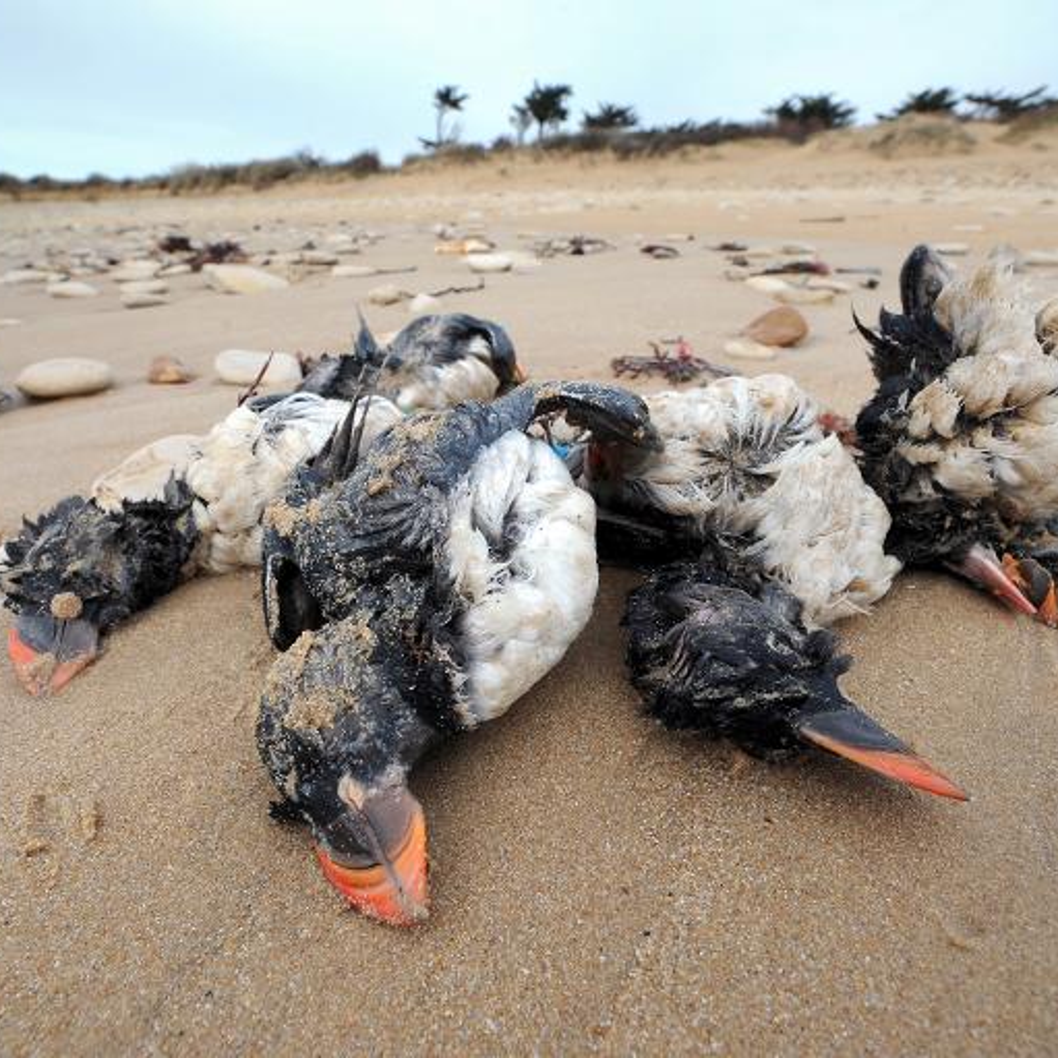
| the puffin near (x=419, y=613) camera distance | 30cm. |
